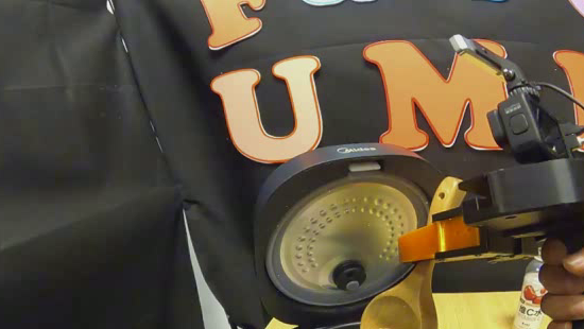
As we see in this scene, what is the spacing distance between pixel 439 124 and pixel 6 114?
0.959 metres

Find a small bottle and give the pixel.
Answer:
(529, 298)

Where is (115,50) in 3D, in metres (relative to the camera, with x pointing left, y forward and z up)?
(0.549, 0.976, 0.467)

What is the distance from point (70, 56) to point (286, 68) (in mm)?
597

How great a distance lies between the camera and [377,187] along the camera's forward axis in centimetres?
33.9

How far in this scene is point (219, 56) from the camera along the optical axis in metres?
0.956

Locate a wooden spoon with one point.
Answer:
(405, 319)

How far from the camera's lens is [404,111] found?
2.552 feet

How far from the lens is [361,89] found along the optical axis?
2.666 feet

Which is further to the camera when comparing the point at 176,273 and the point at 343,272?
the point at 176,273

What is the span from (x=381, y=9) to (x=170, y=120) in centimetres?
73.6

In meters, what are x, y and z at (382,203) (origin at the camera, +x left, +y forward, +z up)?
(-0.098, 0.356, -0.043)

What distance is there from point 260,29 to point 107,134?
0.540m

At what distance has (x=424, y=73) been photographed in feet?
2.443

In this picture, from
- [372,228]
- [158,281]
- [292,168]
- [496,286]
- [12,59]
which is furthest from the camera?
[158,281]

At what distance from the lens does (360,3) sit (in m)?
0.784

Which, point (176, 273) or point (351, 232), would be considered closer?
point (351, 232)

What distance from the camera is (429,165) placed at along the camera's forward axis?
0.325 meters

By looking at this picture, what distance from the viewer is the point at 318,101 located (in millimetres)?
861
